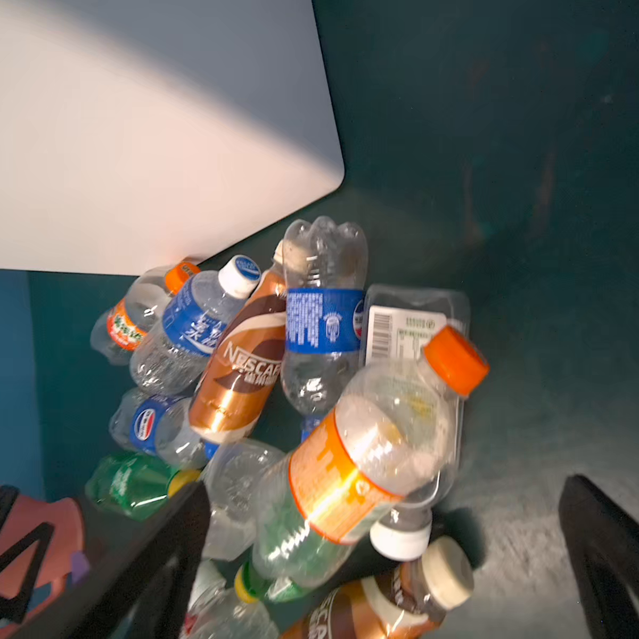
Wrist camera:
If the arm must stay on the far side of the blue-capped bottle @ 170,358 from the orange cap @ 453,358, which side of the blue-capped bottle @ 170,358 should it be on, right or left?

Left.

Someone behind the camera has a finger on the orange cap @ 453,358. Should I tell them to slide it left or right to reach the white cap @ 240,273?

Left.

If this scene were split into depth-ordered layers for compositing, would the layer for the white cap @ 240,273 sit below the layer for the orange cap @ 453,358?

Yes.

Which border of the frame, right or left, lies nearest the blue-capped bottle @ 170,358?

Left.

To get the white cap @ 240,273 farther from the gripper, should someone slide it left or right in the camera image?

Left.

